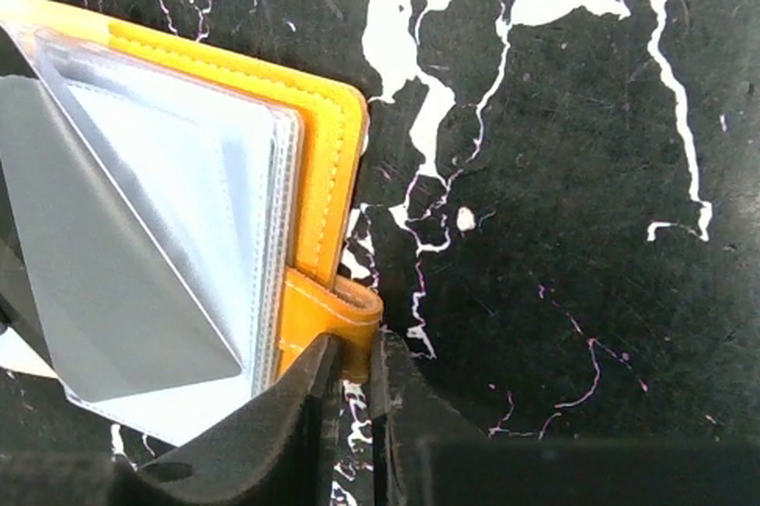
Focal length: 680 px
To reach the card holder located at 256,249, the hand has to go left.
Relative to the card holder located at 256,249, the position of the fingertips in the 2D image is lower.
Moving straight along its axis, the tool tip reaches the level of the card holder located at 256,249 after 11 mm.
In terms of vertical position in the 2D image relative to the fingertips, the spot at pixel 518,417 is further down.
